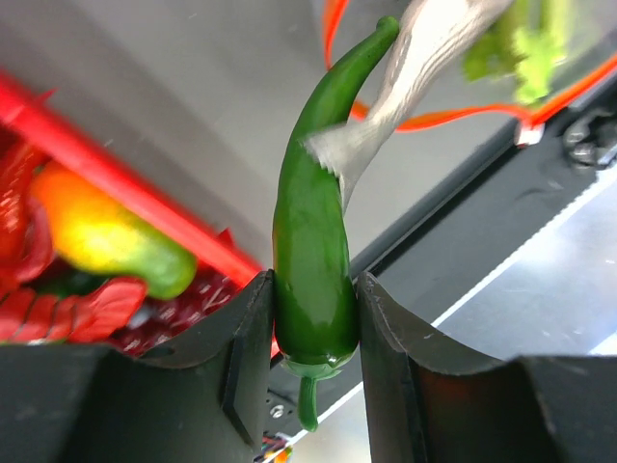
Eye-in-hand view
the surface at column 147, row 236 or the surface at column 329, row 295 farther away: surface at column 147, row 236
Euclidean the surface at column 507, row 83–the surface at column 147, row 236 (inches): 12.9
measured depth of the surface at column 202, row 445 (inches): 2.5
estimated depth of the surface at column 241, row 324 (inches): 3.6
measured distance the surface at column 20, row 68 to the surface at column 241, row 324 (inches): 9.3
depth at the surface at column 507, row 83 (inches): 13.3
